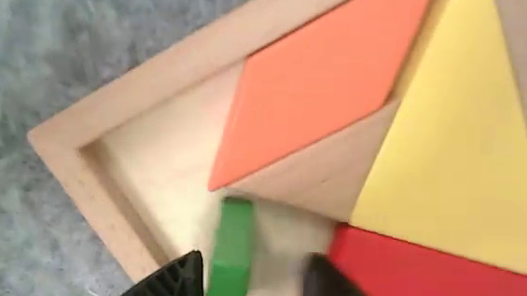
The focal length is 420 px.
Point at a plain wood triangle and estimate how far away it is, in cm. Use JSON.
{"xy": [321, 176], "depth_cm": 11.3}
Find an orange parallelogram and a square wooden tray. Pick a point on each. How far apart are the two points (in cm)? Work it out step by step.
Orange parallelogram: pixel (321, 79), depth ~ 10.4 cm
Square wooden tray: pixel (69, 153), depth ~ 11.6 cm
Gap across the image ~ 6.8 cm
Depth gap = 11.6 - 10.4 = 1.2 cm
Total distance = sqrt(gap across the image**2 + depth gap**2) = sqrt(6.8**2 + 1.2**2) = 6.9 cm
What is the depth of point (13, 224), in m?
0.128
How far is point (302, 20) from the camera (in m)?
0.099
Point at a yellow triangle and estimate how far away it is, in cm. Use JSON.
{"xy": [452, 143], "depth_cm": 10.7}
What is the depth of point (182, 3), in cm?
10.4
